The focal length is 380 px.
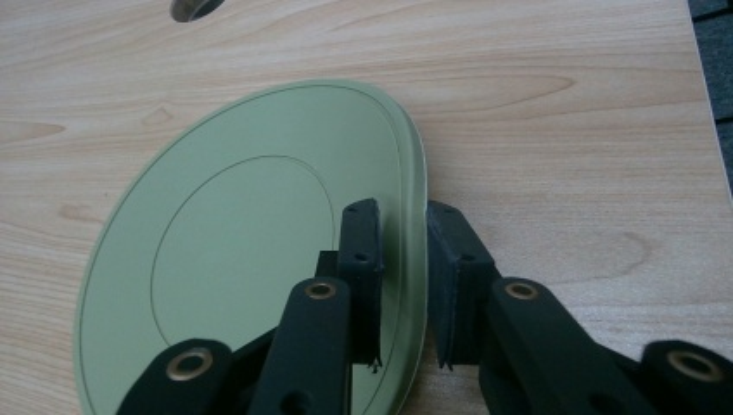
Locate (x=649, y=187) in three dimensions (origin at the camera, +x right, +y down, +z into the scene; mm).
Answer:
(88, -6, 115)

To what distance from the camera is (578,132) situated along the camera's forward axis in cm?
12.9

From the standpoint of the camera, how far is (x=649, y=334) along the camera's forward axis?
0.330 feet

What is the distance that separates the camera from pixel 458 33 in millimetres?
164

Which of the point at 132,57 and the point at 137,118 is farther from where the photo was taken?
the point at 132,57

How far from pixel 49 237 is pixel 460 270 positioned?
21.2cm

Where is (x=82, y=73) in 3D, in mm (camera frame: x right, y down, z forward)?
(-189, -89, 248)

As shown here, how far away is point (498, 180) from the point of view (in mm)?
131

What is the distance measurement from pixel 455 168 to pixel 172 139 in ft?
0.475

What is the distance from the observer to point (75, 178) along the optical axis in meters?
0.203

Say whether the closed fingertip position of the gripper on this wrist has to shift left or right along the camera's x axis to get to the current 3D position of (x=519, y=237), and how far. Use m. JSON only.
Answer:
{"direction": "right", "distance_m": 0.041}

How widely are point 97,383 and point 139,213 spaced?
0.075 meters

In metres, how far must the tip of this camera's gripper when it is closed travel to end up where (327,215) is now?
0.027

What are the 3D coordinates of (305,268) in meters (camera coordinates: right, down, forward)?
(-0.019, 0.019, 0.117)

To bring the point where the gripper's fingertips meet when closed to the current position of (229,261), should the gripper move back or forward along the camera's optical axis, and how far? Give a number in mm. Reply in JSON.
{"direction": "forward", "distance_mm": 23}

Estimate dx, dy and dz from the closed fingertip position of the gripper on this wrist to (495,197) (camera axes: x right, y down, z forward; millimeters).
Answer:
(35, -10, 16)

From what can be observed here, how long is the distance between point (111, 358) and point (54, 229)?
106mm

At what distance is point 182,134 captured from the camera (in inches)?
7.20

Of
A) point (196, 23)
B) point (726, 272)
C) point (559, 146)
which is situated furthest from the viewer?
point (196, 23)

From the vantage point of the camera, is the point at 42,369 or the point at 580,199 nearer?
the point at 580,199

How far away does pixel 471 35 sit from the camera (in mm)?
161

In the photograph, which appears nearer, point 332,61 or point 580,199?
point 580,199

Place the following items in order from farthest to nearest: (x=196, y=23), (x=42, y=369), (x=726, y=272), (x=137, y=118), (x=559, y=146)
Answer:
(x=196, y=23)
(x=137, y=118)
(x=42, y=369)
(x=559, y=146)
(x=726, y=272)

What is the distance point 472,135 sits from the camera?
5.55 inches

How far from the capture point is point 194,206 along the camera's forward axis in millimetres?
162

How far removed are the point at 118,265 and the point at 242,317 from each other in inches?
3.26
